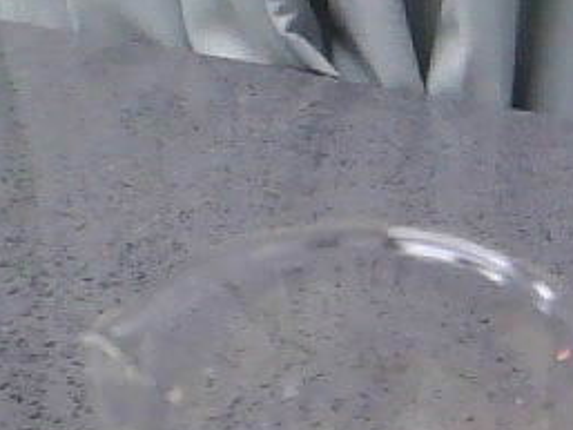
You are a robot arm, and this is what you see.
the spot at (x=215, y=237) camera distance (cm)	37.7
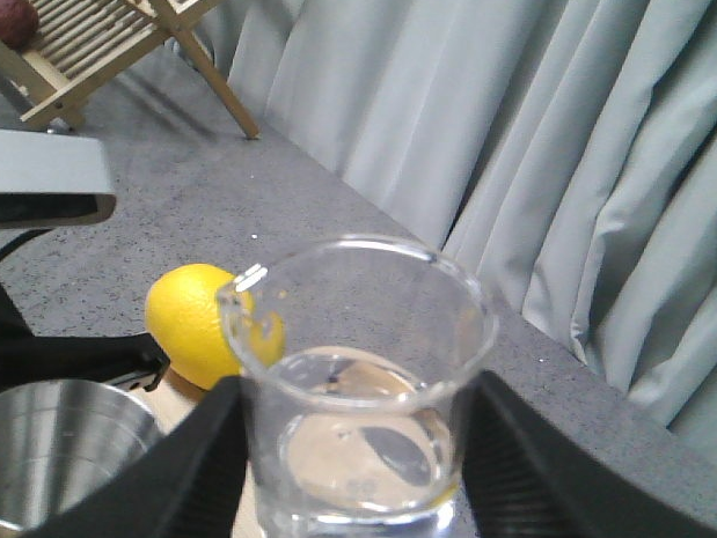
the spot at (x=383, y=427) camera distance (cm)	10.0
